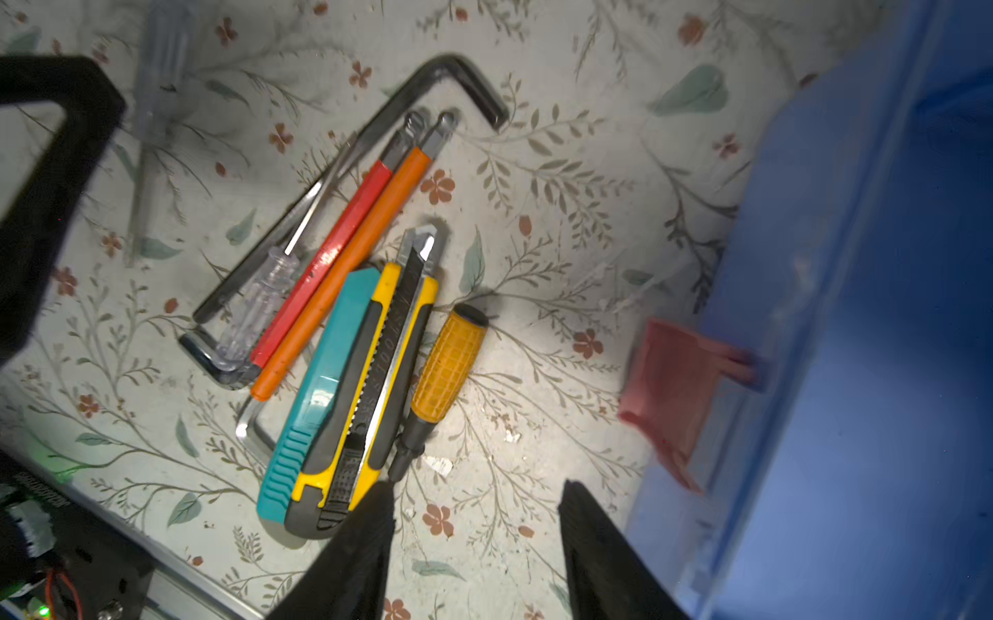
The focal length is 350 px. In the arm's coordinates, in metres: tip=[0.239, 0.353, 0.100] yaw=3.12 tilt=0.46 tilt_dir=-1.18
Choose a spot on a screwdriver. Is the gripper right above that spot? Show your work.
Screwdriver: pixel (460, 339)
Spot straight below the gripper: (508, 396)
Gap right in the image ≈ -0.020 m
Gap up in the image ≈ 0.031 m
Image right, in the arm's axes = (cos(yaw), sin(yaw)) = (cos(3.12), sin(3.12)) = (-1.000, 0.022)
Image up, in the arm's axes = (-sin(yaw), cos(yaw)) = (-0.022, -1.000)
Move = gap right · image right + gap up · image up = -0.020 · (-1.000, 0.022) + 0.031 · (-0.022, -1.000) = (0.019, -0.031) m
Goal = tip + move = (0.239, 0.353) + (0.019, -0.031) = (0.258, 0.322) m
Distance to move = √(0.019² + (-0.031)²) = 0.036 m
Lined up (within 0.02 m)? 0.036 ≥ 0.02, so no
